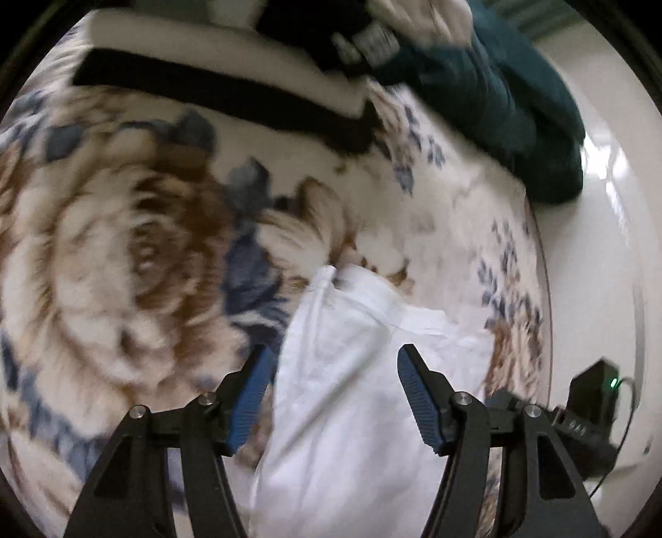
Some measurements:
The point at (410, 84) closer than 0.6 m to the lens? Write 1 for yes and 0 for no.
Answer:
1
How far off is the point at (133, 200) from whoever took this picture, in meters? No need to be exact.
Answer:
0.11 m
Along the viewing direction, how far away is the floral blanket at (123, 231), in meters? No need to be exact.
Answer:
0.11 m
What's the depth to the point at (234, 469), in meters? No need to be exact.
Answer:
0.11 m
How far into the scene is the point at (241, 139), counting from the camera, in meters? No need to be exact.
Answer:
0.16 m
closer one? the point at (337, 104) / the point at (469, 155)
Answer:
the point at (337, 104)
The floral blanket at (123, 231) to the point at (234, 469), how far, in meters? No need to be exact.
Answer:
0.16 m
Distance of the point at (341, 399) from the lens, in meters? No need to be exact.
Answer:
0.16 m
